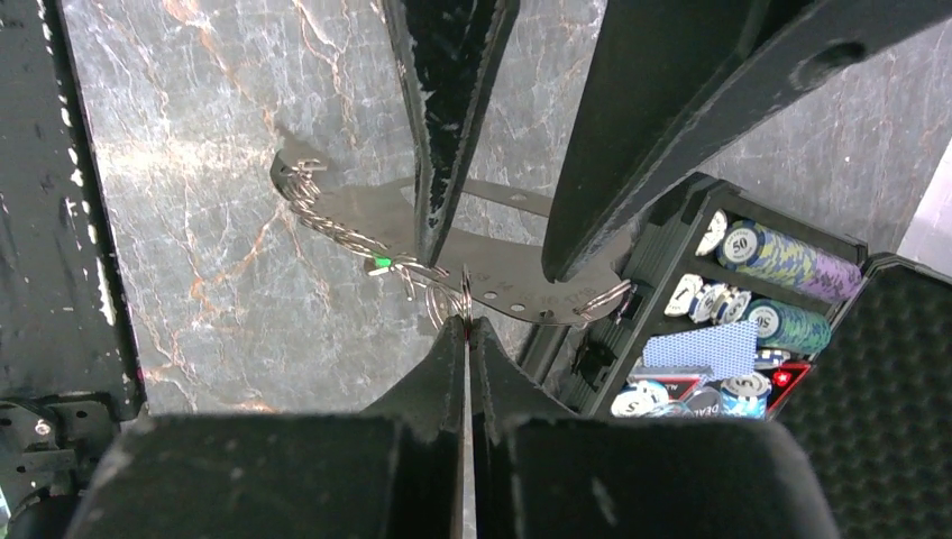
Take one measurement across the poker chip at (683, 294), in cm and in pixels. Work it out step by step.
Real size ~ 3.6 cm
Opposite edges: (672, 316), (695, 275)
Size in pixels = sqrt((695 - 672)**2 + (316 - 275)**2) = 47 px
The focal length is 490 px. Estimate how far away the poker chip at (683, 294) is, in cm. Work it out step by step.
Depth = focal length * real size / size in pixels = 490 * 3.6 / 47 = 37.5 cm
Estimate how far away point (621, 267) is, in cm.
40.7
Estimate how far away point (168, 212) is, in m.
0.293
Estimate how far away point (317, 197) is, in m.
0.314
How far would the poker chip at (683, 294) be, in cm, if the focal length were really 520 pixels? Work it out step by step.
Depth = focal length * real size / size in pixels = 520 * 3.6 / 47 = 39.8 cm
